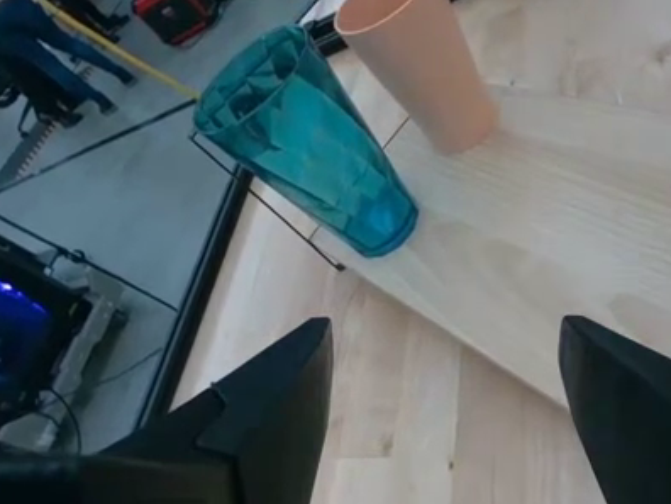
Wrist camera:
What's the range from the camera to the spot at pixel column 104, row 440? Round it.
approx. 193 cm
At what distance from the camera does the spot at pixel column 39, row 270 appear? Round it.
approx. 225 cm
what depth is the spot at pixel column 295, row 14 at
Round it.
approx. 321 cm
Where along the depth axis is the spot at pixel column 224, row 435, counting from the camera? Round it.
approx. 6 cm
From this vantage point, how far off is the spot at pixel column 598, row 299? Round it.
approx. 29 cm
